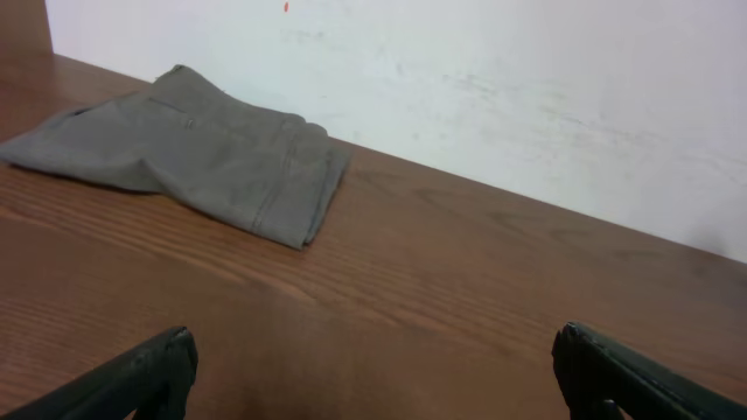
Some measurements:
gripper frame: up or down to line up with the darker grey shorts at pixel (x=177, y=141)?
down
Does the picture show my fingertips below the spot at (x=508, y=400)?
no
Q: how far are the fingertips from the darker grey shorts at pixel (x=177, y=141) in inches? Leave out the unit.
15.6
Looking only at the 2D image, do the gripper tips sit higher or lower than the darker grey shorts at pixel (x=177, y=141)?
lower
